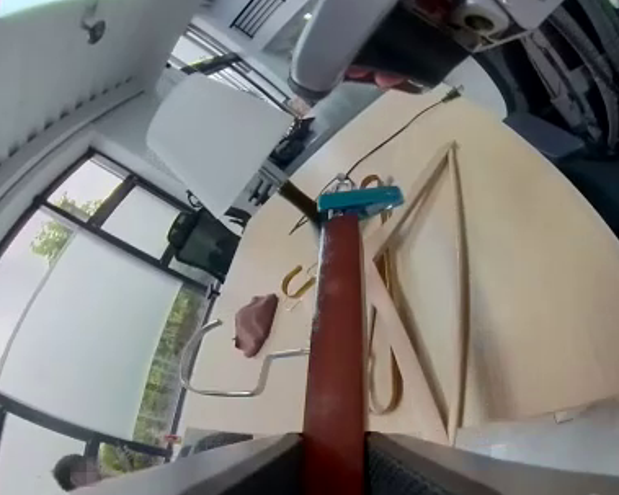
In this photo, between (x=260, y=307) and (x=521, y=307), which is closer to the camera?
(x=521, y=307)

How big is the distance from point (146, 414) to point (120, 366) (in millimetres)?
466

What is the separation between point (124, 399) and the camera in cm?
154.6

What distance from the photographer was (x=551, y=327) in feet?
0.450

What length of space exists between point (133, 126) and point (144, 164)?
1.987 feet

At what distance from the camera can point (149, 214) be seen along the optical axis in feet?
8.685

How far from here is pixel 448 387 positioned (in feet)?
0.562

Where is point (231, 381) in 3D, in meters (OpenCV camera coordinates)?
(-0.185, 0.295, 0.492)

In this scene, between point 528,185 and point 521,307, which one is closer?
point 521,307

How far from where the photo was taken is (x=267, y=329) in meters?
0.478

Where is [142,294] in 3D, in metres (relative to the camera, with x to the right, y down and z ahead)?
(-1.625, 0.384, 2.151)

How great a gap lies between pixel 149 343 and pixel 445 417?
2.503 m

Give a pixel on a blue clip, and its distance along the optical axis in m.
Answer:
(358,196), 0.168 m

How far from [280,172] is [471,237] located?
11.280ft

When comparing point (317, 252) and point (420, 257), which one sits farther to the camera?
point (317, 252)

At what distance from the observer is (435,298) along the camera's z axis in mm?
238

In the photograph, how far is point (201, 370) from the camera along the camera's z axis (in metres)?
0.692

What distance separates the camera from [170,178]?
273.0 centimetres

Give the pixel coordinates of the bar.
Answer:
(337,370)
